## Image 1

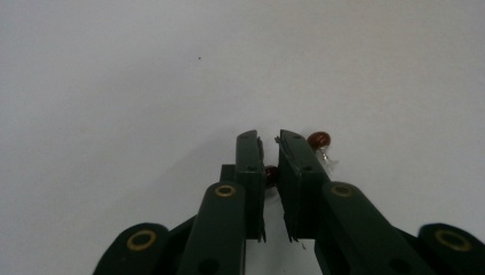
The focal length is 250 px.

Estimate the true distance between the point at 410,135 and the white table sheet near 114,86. The white table sheet near 114,86 lies at a distance from the point at 410,135 of about 159 mm.
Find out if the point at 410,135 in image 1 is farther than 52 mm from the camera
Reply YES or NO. YES
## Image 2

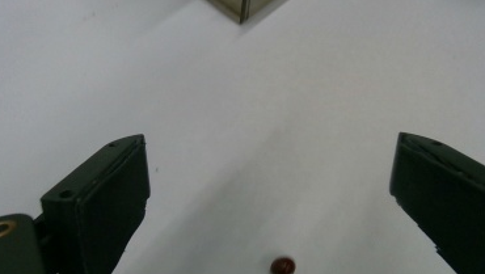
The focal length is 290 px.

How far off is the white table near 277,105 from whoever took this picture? As far as I can tell, the white table near 277,105 is 176 mm from the camera.
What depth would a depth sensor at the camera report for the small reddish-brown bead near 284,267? From the lens, the small reddish-brown bead near 284,267 is about 133 mm away.
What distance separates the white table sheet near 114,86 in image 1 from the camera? From where the picture was taken, the white table sheet near 114,86 in image 1 is about 132 mm away.
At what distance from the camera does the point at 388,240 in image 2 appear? The estimated depth of the point at 388,240 in image 2 from the camera is 143 mm.
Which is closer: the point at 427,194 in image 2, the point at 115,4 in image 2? The nearer to the camera, of the point at 427,194 in image 2 and the point at 115,4 in image 2, is the point at 427,194 in image 2.
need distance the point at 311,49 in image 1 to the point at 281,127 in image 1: The point at 311,49 in image 1 and the point at 281,127 in image 1 are 57 mm apart.
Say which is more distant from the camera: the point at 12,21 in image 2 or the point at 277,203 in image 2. Of the two, the point at 12,21 in image 2 and the point at 277,203 in image 2, the farther is the point at 12,21 in image 2.
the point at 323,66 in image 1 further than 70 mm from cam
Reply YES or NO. YES
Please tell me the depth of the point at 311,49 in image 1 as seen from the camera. The camera sees the point at 311,49 in image 1 at a depth of 149 mm.
